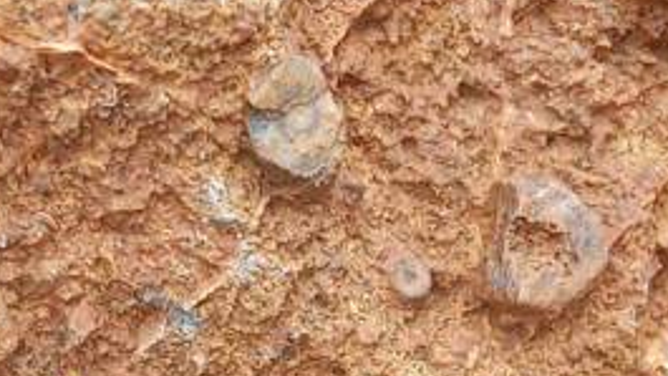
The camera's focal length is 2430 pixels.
i need the depth for the surface at <190, 56>
In millimetres, please. Reply in plain English.
About 192 mm.

Report the depth value at the surface at <28, 203>. In millimetres, please. Reply in plain English.
It's roughly 194 mm from the lens.

The embedded fossil in rock @ <540, 246> is how far from the camera? In millimetres, please. Reply in plain English.
The embedded fossil in rock @ <540, 246> sits about 202 mm away.

From where this photo was taken, how far away is the rock chip @ <296, 119>? In millimetres, please. Reply in plain English.
It's 195 mm away.

